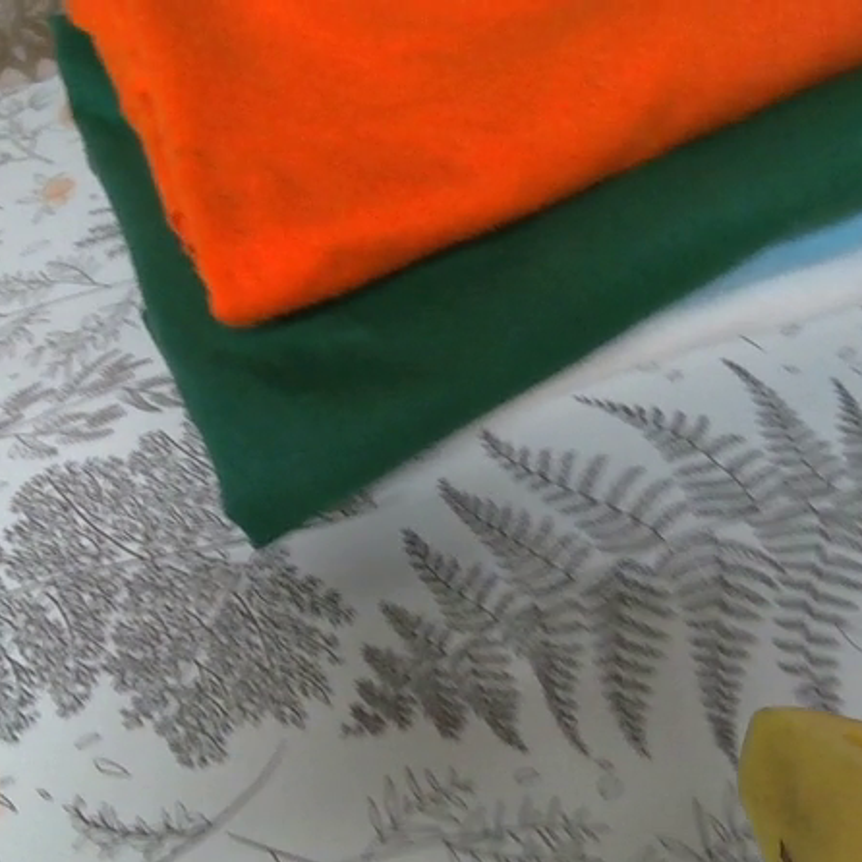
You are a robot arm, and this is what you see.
1. Q: in the gripper frame, how should the end effector translate to align with the orange t-shirt at x=468, y=116? Give it in mm. Return JSON. Use signs: + is right and down.
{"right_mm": 24, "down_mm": -71}
2. Are the gripper and the green t-shirt at x=370, y=366 aligned to within 9 millimetres? Return JSON.
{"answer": false}
3. How far is it, along the gripper's heading, from the fingertips to the green t-shirt at x=370, y=366? Give it in mm. Return JSON.
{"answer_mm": 89}
4. Robot, how far forward along the gripper's axis is the orange t-shirt at x=468, y=116 from your fingertips? Give it in mm. Return JSON.
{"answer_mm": 113}
